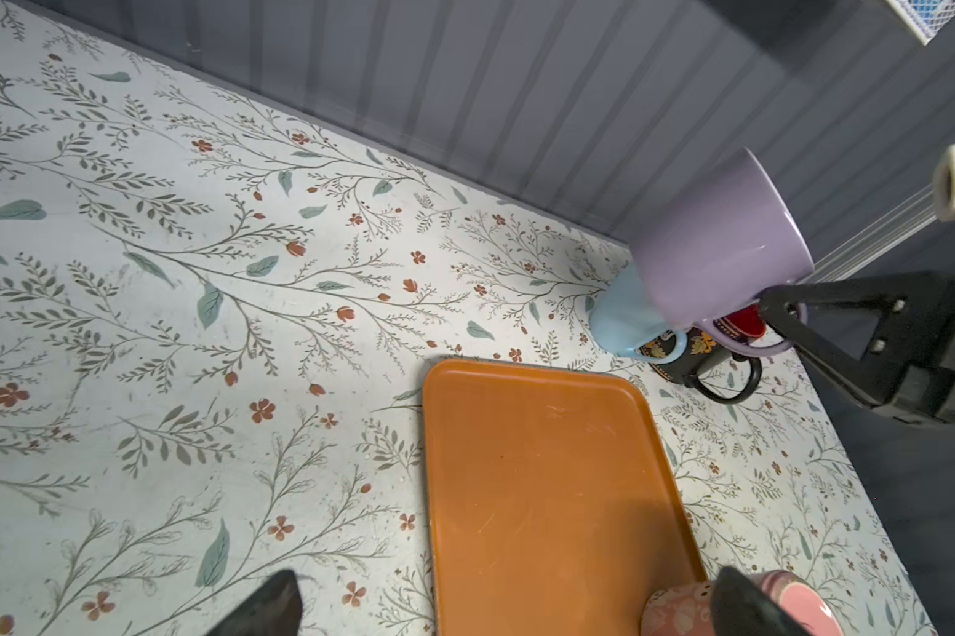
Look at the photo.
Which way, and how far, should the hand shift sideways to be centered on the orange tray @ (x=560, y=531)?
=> 5 centimeters right
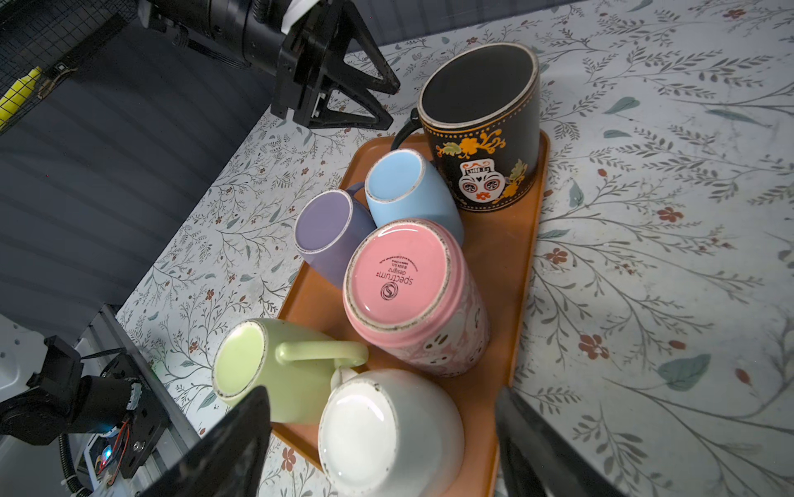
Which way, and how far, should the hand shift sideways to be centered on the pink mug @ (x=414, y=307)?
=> 2 centimeters right
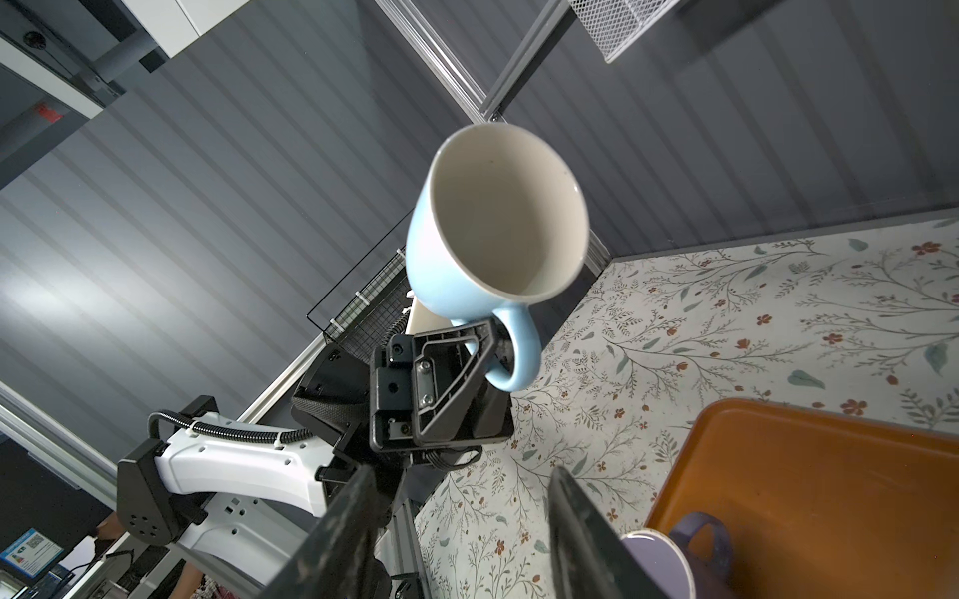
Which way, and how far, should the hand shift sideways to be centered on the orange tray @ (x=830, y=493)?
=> 30 centimeters right
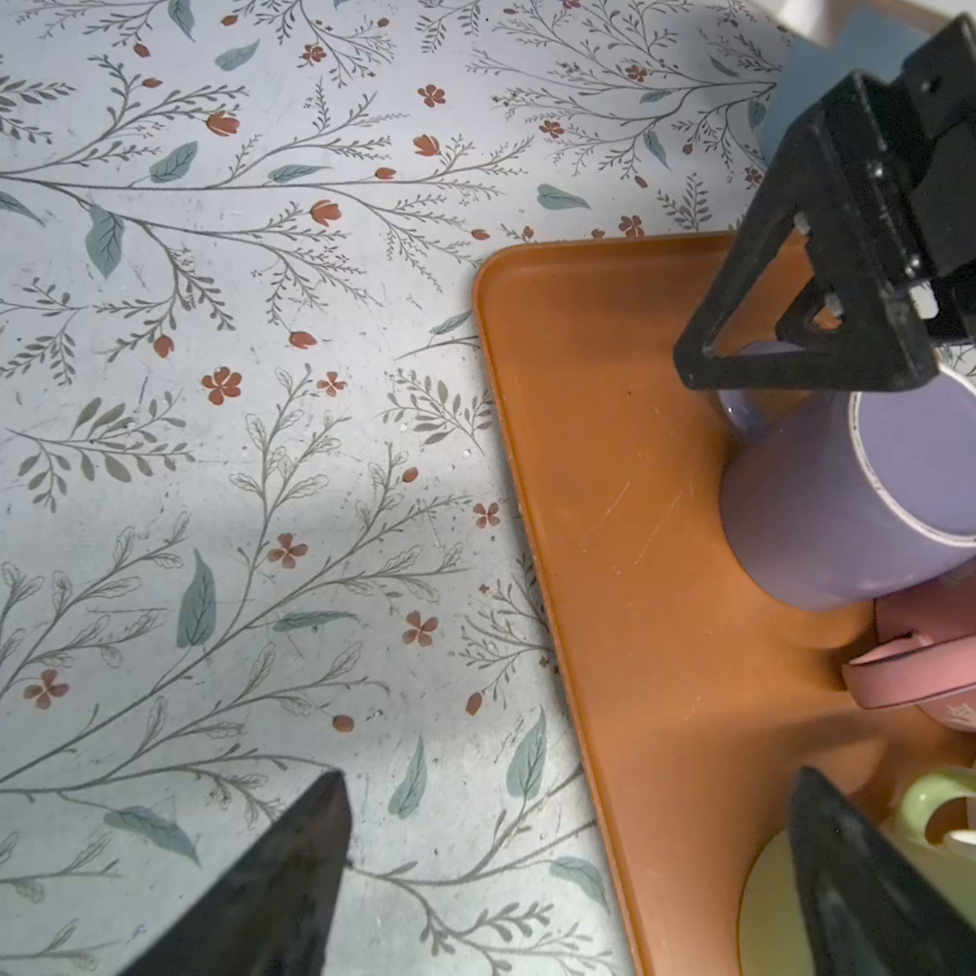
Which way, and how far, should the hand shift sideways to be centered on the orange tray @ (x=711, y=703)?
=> 6 centimeters right
